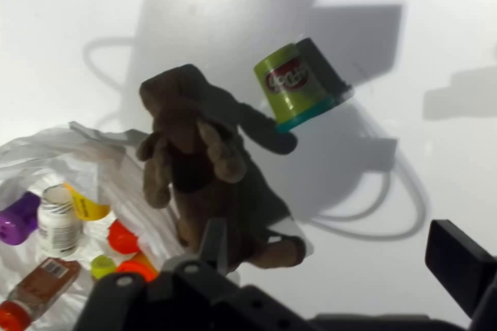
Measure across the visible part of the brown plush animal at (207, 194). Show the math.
True size ≈ 18.5 cm
Opposite edges: (141, 86), (250, 262)
Apparent size = √((250 − 141)² + (262 − 86)²) = 207 px
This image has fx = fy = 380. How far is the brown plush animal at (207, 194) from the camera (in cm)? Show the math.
Depth = focal length × true size / apparent size = 380 × 18.5 / 207 = 34.0 cm
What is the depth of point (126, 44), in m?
0.35
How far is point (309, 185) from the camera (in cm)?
36.8
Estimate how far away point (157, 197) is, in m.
0.30
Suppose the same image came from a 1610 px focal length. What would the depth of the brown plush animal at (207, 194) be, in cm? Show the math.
Depth = focal length × true size / apparent size = 1610 × 18.5 / 207 = 143.9 cm
